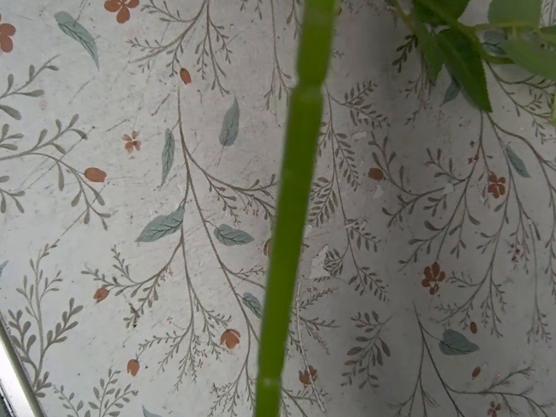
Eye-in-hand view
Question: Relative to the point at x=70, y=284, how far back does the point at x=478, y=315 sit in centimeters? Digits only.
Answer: 7.6

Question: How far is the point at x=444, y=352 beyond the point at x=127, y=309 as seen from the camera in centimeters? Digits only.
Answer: 6.2

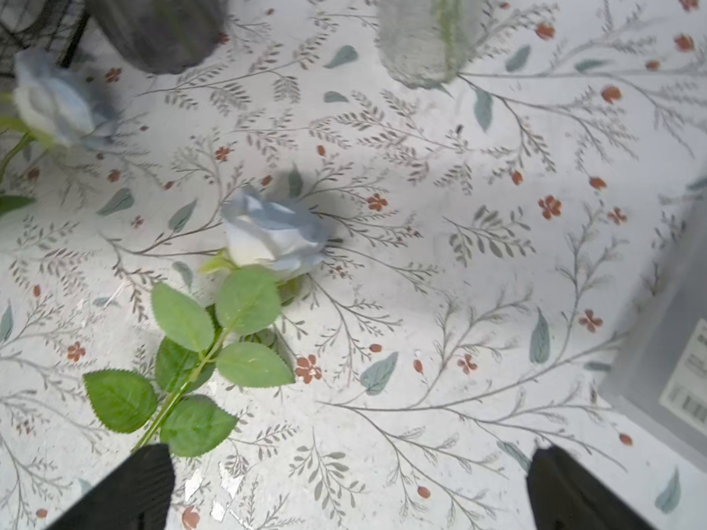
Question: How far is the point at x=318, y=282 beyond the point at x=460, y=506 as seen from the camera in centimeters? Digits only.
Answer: 4.3

